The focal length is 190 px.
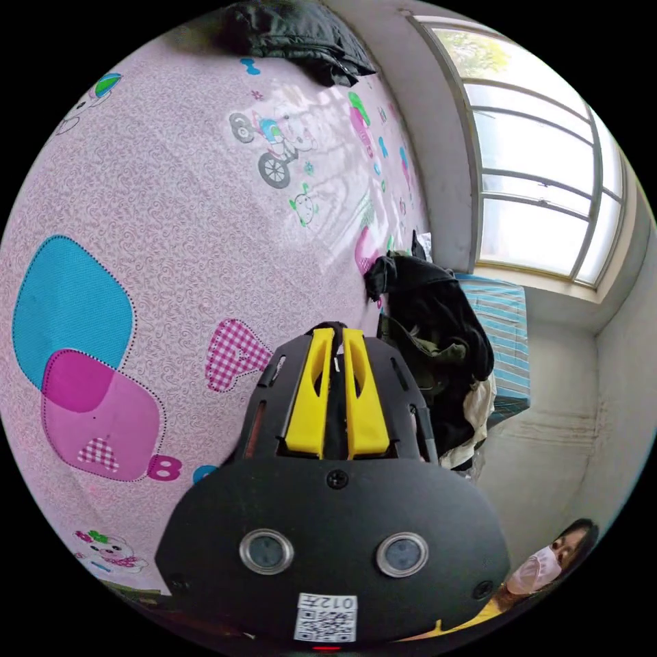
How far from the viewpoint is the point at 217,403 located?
21.0 centimetres

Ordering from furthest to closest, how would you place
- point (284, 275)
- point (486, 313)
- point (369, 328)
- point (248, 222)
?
1. point (486, 313)
2. point (369, 328)
3. point (284, 275)
4. point (248, 222)

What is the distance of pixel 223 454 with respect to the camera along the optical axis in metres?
0.215

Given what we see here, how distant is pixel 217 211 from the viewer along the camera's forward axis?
17.5 cm

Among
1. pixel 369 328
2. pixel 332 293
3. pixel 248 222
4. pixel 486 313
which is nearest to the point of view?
pixel 248 222

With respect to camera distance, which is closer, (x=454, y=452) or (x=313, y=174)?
(x=313, y=174)

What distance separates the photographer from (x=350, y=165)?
375 mm

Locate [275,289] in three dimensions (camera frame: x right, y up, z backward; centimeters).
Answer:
(-7.9, 6.4, -26.7)

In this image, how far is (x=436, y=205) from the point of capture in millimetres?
1344

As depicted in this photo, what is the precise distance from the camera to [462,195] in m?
1.134

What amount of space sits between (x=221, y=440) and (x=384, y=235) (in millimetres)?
709

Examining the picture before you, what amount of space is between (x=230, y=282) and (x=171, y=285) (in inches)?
2.83

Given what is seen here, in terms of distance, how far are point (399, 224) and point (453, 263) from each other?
154.2 cm

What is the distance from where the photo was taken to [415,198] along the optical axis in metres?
1.024

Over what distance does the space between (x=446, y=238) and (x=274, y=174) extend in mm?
1996

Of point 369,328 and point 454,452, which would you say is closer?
point 369,328

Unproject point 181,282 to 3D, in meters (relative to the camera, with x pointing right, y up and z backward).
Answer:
(-0.155, 0.053, -0.160)

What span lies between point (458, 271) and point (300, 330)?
2.298 metres

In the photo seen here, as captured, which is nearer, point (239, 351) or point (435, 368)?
point (239, 351)

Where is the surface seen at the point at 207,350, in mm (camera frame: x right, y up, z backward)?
(-142, -19, -195)

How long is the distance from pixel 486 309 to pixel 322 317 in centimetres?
195.5

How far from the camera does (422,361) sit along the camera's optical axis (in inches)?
26.04

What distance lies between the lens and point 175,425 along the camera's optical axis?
0.537 feet
